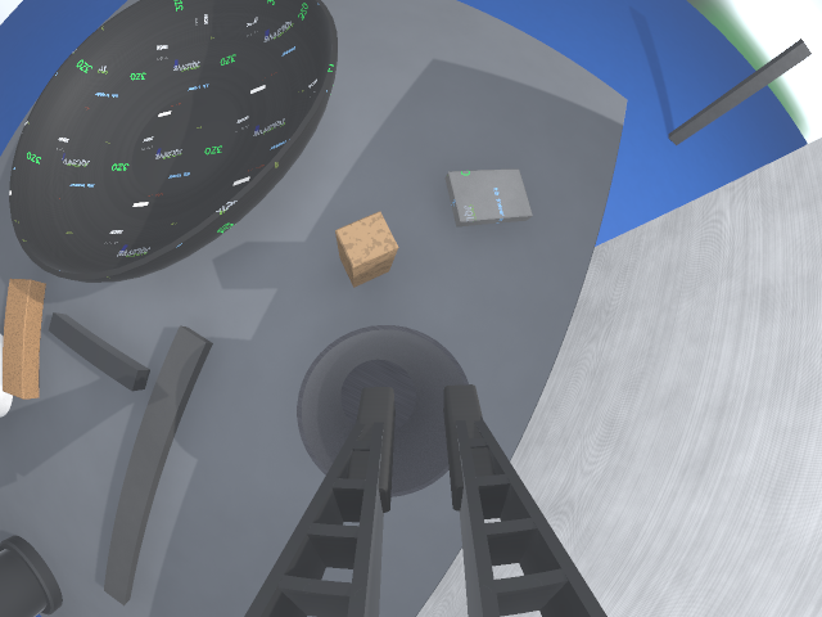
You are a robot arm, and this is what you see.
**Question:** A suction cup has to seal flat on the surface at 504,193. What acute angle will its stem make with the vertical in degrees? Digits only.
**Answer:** 0

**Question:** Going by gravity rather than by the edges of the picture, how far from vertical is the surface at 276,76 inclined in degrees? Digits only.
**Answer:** 62

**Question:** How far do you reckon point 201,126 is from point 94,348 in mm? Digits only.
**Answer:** 184

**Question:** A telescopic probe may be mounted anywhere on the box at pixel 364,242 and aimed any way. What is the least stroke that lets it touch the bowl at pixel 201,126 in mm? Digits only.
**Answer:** 41

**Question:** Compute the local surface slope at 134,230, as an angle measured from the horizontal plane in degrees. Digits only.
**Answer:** 28

